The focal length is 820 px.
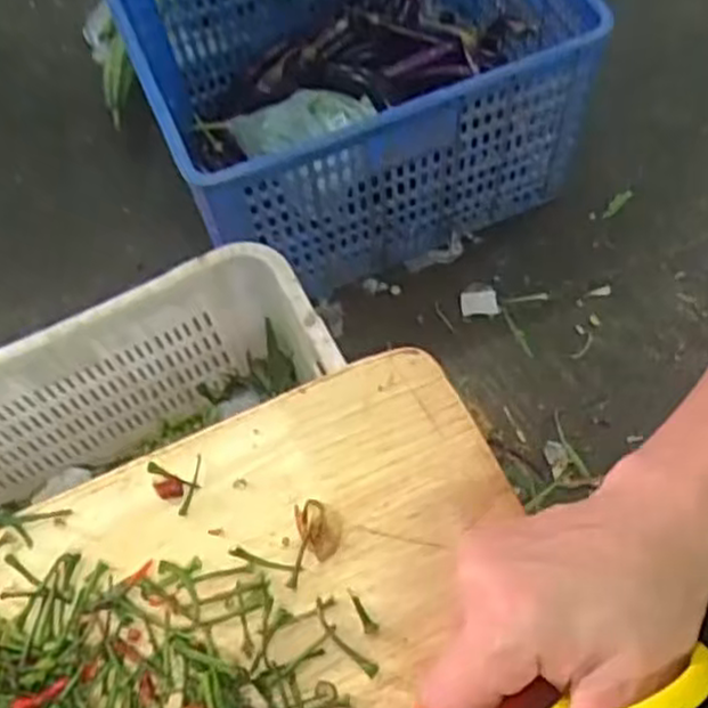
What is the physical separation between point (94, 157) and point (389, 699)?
1.282 meters

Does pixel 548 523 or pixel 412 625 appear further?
pixel 412 625

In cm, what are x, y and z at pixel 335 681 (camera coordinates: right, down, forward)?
(-0.8, 14.8, 37.4)

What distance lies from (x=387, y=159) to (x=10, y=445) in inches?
25.08

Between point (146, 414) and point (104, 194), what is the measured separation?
1.551ft

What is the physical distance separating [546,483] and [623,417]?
147 mm

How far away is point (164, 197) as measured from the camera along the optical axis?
1.453 metres

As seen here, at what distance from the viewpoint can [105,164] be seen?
145.1cm

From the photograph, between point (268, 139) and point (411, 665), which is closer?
point (411, 665)

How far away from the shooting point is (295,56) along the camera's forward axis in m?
1.395

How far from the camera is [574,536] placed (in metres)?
0.309

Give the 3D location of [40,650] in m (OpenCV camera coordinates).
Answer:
(-0.143, 0.136, 0.383)

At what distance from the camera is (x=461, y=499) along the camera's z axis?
40.5 cm

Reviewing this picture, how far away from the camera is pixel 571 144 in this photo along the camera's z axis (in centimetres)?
128.3

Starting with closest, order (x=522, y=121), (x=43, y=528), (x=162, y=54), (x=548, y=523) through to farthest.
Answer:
(x=548, y=523), (x=43, y=528), (x=522, y=121), (x=162, y=54)

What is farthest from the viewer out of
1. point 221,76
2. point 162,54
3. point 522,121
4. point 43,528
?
point 221,76

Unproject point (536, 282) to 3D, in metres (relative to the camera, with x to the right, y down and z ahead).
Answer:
(0.296, -0.117, 1.324)

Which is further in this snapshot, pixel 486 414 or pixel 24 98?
pixel 24 98

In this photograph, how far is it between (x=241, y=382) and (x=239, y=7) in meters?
0.615

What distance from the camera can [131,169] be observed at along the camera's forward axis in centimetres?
145.1

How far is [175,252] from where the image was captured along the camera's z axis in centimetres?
148.0

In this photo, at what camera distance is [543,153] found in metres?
1.270

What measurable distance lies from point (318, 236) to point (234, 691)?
900 millimetres
